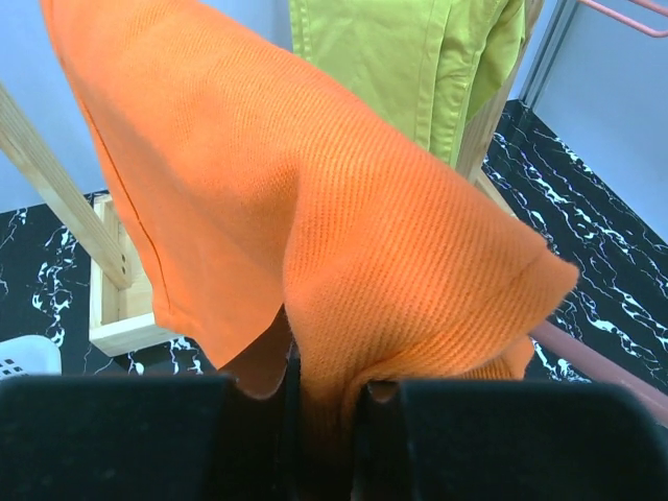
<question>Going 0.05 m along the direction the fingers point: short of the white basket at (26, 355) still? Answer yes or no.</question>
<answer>Yes.</answer>
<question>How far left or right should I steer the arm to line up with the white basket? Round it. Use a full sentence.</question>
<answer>The lateral offset of the white basket from the gripper fingertips is 0.31 m left.</answer>
